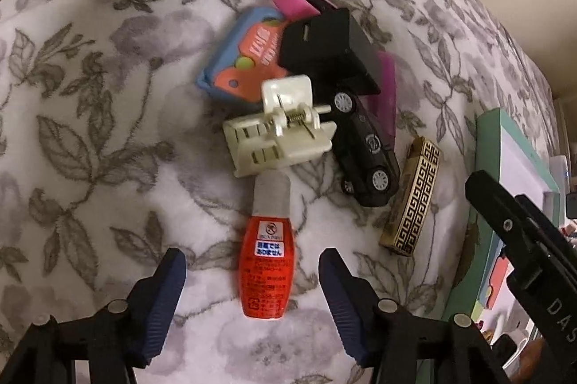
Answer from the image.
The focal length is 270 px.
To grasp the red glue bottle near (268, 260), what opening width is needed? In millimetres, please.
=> 25 mm
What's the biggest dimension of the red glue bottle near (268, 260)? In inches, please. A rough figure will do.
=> 3 in
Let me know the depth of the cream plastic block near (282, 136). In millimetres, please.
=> 110 mm
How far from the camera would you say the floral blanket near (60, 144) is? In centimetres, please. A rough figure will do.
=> 13 cm
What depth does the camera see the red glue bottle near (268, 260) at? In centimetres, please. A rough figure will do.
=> 13 cm
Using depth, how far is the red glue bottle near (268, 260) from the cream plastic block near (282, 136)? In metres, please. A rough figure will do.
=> 0.06 m
